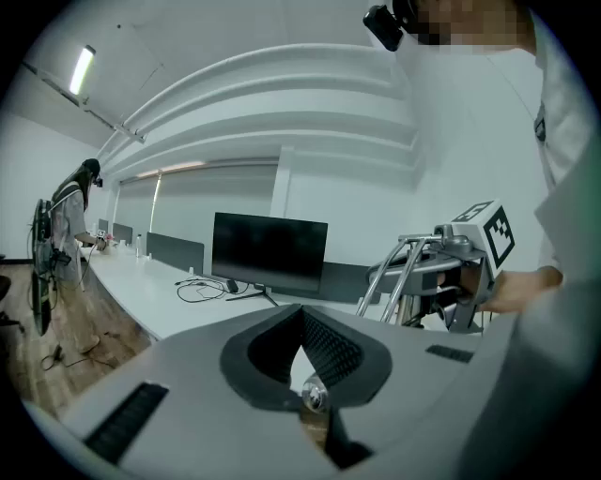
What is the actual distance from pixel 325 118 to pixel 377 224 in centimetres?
86.8

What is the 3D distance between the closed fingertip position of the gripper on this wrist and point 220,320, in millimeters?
602

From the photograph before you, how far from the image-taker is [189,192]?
129.7cm

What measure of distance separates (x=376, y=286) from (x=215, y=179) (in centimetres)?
159.9

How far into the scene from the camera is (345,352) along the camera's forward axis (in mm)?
61

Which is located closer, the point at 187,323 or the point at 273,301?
the point at 187,323

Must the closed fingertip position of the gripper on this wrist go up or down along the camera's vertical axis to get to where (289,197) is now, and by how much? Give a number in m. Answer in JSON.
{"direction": "up", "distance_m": 0.337}

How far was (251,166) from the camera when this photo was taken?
1.196 metres

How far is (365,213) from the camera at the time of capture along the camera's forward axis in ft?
2.900

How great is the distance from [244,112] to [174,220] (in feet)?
4.555

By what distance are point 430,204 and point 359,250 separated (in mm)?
574

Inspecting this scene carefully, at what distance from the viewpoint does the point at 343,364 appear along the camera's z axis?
2.39 inches

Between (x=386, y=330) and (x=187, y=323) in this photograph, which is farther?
(x=187, y=323)

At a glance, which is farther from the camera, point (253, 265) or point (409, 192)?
point (409, 192)

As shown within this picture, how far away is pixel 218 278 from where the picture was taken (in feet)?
3.476

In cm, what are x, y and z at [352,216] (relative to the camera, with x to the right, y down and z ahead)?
(33.7, -15.0, 89.3)

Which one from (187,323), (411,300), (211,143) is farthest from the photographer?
(211,143)

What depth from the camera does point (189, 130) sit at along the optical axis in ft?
3.176

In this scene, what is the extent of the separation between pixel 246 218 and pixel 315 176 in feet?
1.787

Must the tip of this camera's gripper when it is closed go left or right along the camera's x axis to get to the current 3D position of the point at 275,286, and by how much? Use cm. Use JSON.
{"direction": "left", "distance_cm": 14.1}

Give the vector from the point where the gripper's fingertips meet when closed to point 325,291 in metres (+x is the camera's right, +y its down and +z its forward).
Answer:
(0.134, 0.256, 0.690)

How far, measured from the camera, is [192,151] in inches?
42.09

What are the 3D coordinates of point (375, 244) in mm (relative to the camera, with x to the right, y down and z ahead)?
(487, 36, 873)

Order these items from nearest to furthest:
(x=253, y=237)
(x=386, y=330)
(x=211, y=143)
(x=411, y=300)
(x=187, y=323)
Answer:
(x=386, y=330)
(x=411, y=300)
(x=187, y=323)
(x=253, y=237)
(x=211, y=143)

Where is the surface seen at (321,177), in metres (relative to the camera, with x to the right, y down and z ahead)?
(0.140, -0.421, 0.920)

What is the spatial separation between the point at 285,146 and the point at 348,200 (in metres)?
0.614

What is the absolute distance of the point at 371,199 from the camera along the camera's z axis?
0.881m
